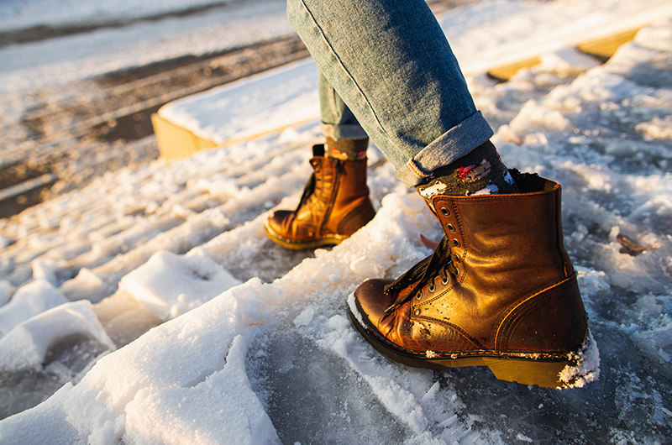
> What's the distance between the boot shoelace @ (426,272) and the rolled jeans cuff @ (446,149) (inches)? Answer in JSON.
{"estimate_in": 6.8}
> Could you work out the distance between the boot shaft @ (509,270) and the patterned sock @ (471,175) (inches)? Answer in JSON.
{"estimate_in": 4.3}
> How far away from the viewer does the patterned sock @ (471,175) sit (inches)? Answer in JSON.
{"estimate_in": 17.3}
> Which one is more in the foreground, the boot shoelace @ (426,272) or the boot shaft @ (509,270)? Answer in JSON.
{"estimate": "boot shaft"}
